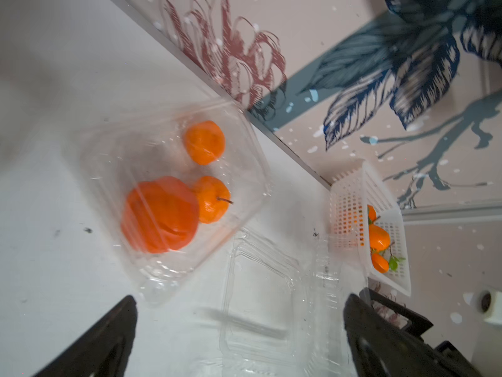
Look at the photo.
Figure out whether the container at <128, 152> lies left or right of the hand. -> left
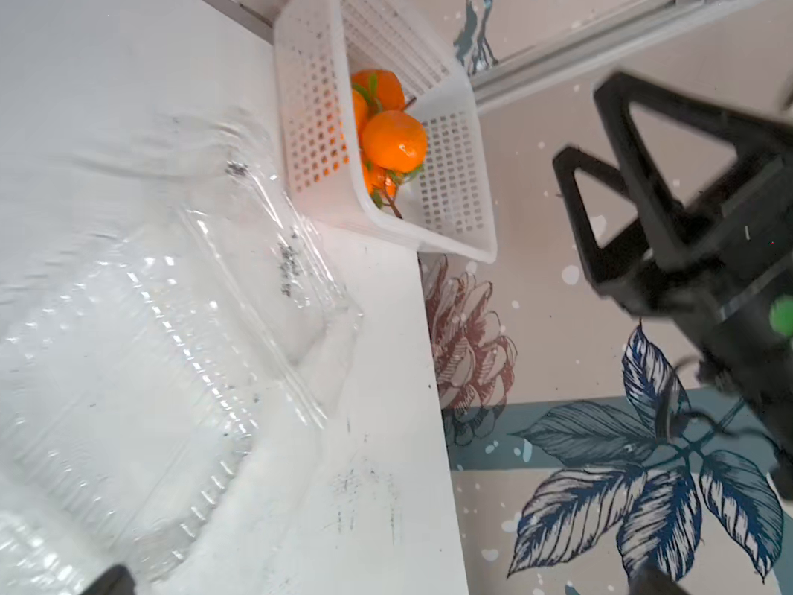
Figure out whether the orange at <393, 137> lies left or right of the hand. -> right
